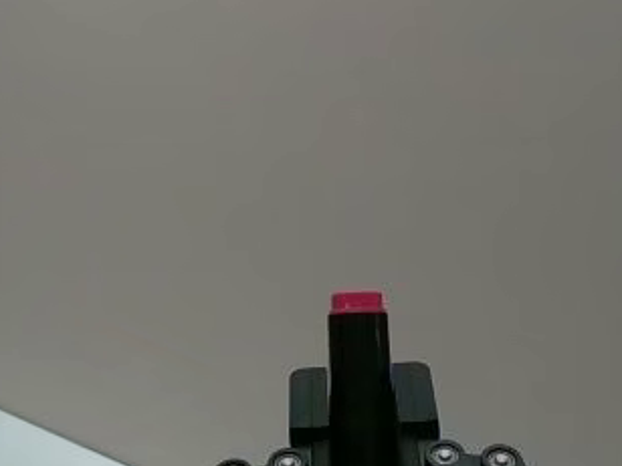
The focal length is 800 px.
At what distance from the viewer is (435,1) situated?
0.38m

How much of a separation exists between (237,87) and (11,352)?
34.3 cm

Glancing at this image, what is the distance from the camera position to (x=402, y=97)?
1.317 feet

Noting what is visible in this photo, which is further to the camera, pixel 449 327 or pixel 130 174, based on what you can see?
pixel 130 174

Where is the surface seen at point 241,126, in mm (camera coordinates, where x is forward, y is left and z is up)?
(467, 41, 64)

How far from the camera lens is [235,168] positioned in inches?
18.86

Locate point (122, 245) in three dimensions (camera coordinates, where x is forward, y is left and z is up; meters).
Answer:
(0.556, 0.129, -0.007)

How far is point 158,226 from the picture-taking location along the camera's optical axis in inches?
20.90

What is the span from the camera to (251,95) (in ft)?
1.50

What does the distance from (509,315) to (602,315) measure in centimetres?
4.7

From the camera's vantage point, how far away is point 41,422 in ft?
2.19

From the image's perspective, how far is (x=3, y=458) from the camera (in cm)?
62.8

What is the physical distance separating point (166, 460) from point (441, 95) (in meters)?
0.35

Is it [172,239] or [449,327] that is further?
[172,239]

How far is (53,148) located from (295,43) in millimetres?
229

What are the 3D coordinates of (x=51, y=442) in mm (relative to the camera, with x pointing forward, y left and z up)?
(651, 204, -164)

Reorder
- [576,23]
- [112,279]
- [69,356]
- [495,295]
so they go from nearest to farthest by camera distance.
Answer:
[576,23], [495,295], [112,279], [69,356]

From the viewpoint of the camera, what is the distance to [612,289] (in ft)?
1.20

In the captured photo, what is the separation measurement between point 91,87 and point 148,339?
0.18 meters

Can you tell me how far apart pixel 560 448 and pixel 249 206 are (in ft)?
0.71

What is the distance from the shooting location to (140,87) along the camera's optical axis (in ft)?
1.66

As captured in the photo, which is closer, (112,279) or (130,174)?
(130,174)

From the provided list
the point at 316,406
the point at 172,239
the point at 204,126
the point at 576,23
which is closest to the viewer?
the point at 316,406
